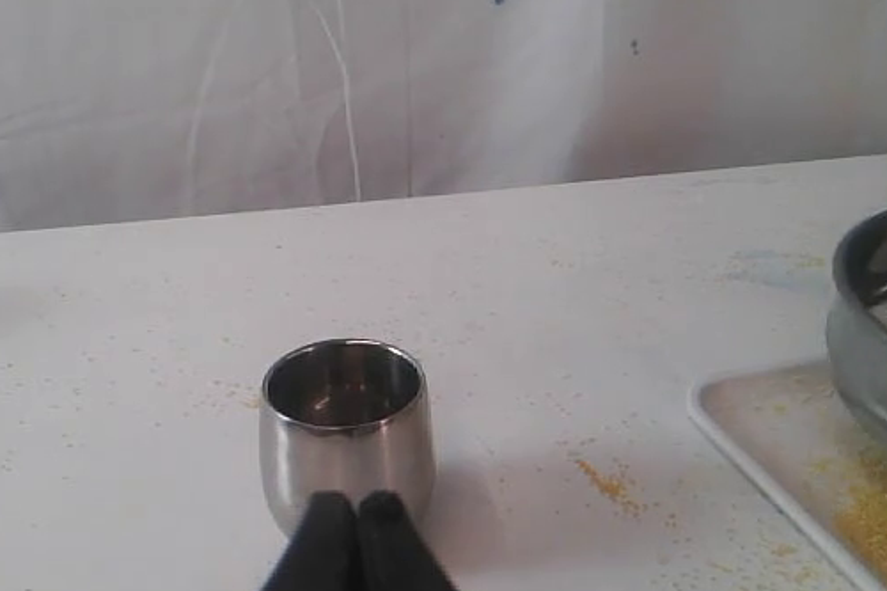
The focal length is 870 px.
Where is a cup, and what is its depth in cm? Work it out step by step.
Location: (313, 451)
Edge pixels: (259, 442), (430, 423)
Size in pixels = √((430 - 259)² + (442 - 423)²) = 172 px
Real size ≈ 6.9 cm
Distance = focal length · real size / size in pixels = 870 · 6.9 / 172 = 34.9 cm
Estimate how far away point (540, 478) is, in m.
0.408
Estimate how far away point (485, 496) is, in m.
0.400
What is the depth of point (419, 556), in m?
0.097
